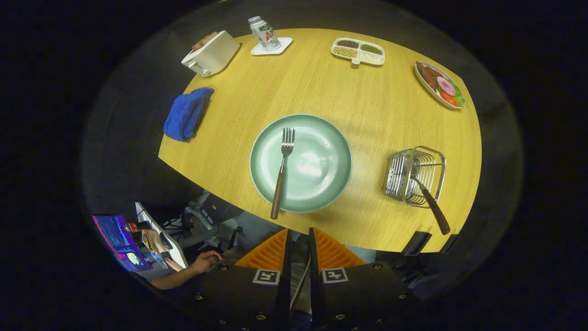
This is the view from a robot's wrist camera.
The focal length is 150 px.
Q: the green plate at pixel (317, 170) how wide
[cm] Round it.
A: 21 cm
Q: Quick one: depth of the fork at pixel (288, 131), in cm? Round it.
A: 32 cm
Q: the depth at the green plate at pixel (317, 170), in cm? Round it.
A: 31 cm
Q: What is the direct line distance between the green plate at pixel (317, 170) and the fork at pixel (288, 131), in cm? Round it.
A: 12 cm
